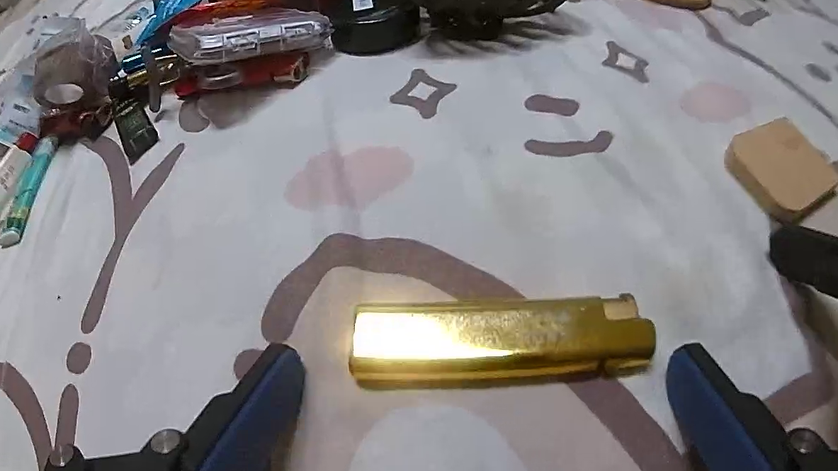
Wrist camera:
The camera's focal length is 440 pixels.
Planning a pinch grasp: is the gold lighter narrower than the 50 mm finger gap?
Yes
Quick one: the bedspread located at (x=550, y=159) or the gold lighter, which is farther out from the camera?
The bedspread
